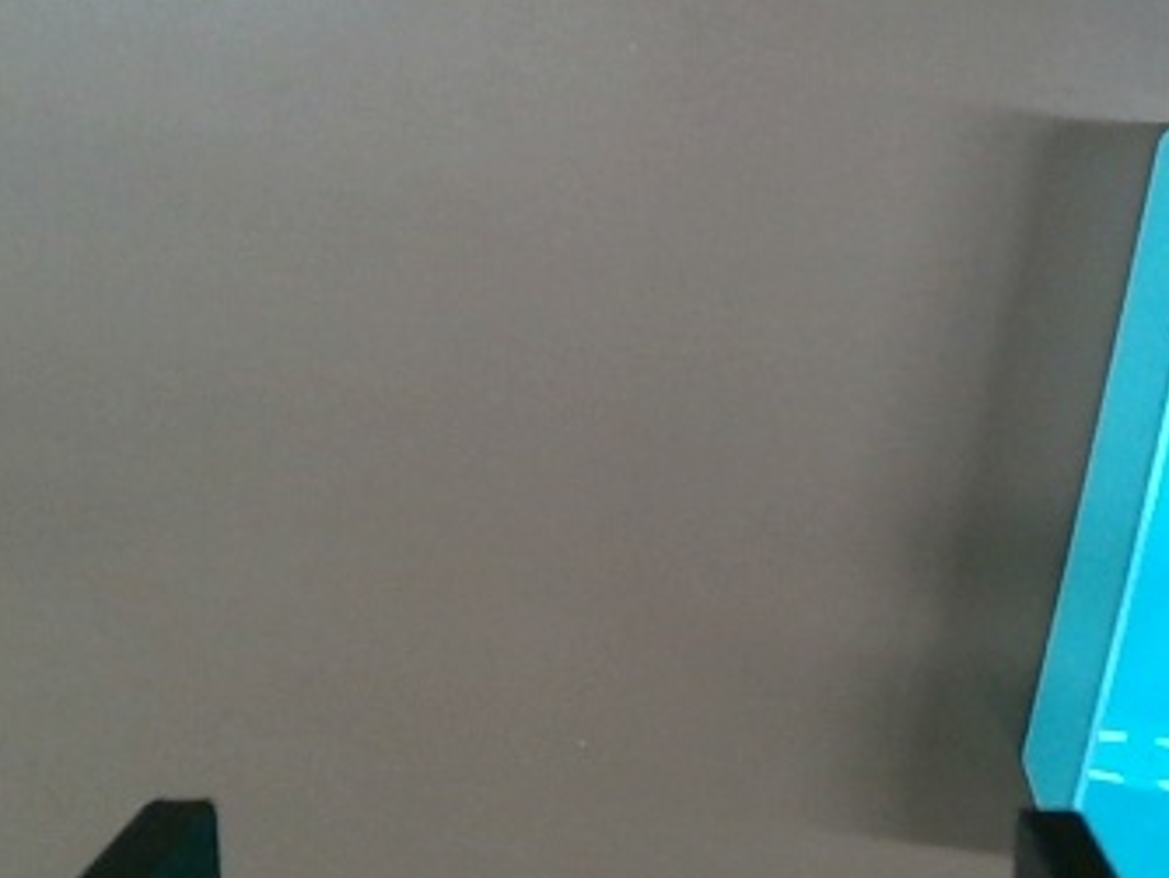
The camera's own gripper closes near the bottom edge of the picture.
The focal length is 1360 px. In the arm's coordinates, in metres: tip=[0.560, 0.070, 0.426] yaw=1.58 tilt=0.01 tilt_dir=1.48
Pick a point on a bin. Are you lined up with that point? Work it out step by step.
Bin: pixel (1132, 449)
Where the gripper would land: (678, 370)
Offset right in the picture ≈ 0.182 m
Offset up in the picture ≈ -0.028 m
Picture right, in the arm's axes = (cos(yaw), sin(yaw)) = (cos(1.58), sin(1.58)) = (-0.009, 1.000)
Picture up, in the arm's axes = (-sin(yaw), cos(yaw)) = (-1.000, -0.009)
Move = offset right × picture right + offset up × picture up = 0.182 × (-0.009, 1.000) + (-0.028) × (-1.000, -0.009) = (0.026, 0.182) m
Target = tip + move = (0.560, 0.070) + (0.026, 0.182) = (0.586, 0.252) m
Length of the move = √(0.026² + 0.182²) = 0.184 m
Lined up (within 0.02 m)? 0.184 ≥ 0.02, so no
